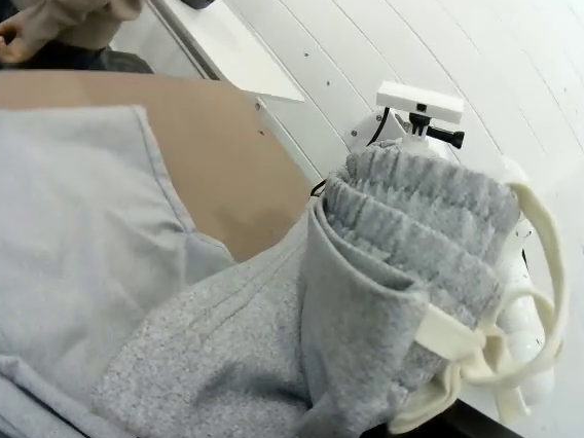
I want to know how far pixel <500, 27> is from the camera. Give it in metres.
The camera is 1.424 m from pixel <500, 27>.

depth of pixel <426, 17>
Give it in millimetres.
Its depth is about 1497 mm.

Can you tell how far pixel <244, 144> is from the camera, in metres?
Estimated at 0.615 m.

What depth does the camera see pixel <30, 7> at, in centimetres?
Looks like 40.3 cm.

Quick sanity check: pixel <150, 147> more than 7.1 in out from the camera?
yes

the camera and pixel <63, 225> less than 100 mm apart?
no

